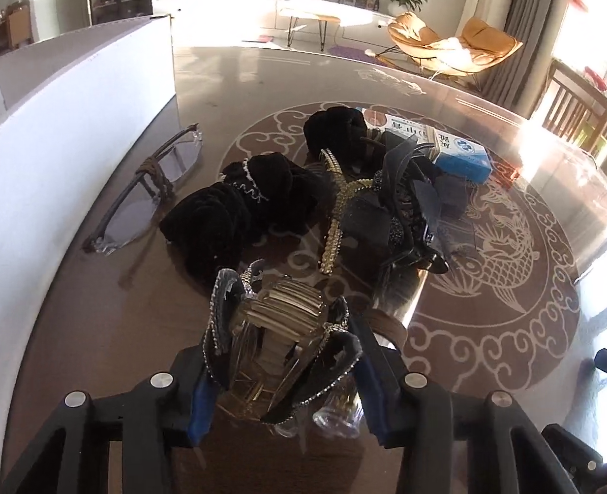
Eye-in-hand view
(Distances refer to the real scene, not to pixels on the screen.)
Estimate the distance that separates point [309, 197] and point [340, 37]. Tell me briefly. distance from point [309, 197] to point [340, 37] is roughly 272.5 centimeters
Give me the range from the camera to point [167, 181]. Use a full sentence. In this image, the depth of point [167, 181] is roughly 18.8 centimeters.
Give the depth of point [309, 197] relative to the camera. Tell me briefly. Judging by eye, point [309, 197] is 17.5 centimeters from the camera.
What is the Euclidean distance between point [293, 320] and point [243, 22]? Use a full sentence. Point [243, 22] lies at a distance from point [293, 320] of about 291.0 centimeters.
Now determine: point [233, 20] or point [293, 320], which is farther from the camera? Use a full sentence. Ranking point [233, 20] and point [293, 320] by depth, the farther comes out as point [233, 20].
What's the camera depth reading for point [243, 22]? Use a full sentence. The estimated depth of point [243, 22] from the camera is 212.1 centimeters.
